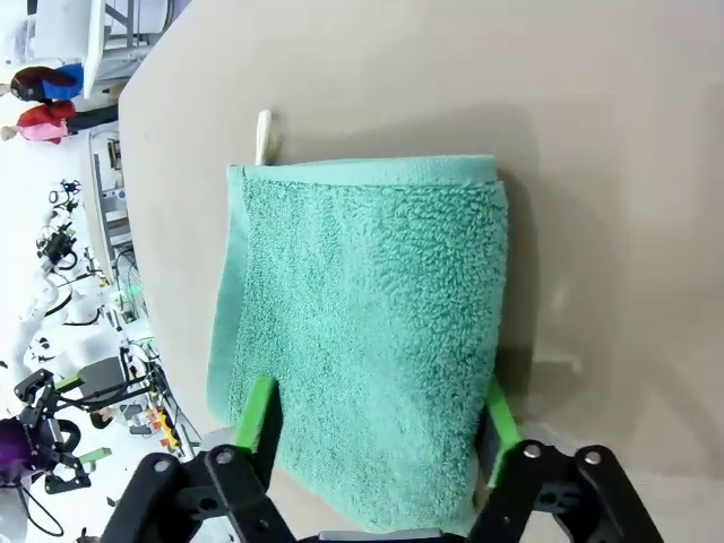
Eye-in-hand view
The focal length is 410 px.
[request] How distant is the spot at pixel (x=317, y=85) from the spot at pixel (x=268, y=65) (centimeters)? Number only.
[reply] 5.1
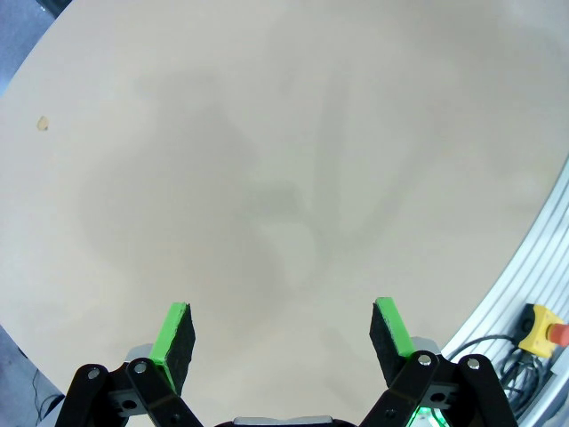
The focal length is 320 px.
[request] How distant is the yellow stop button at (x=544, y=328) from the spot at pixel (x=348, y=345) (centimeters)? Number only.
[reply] 38.9
